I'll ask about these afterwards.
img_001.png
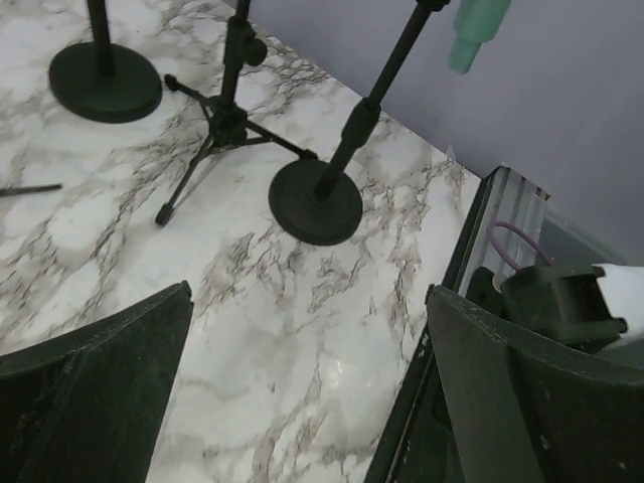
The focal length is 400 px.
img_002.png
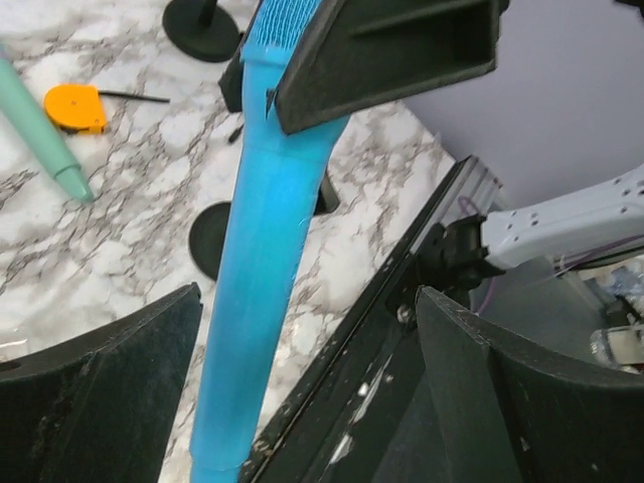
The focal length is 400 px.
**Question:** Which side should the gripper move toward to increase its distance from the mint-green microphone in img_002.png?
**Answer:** right

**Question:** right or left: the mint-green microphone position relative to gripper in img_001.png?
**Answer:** right

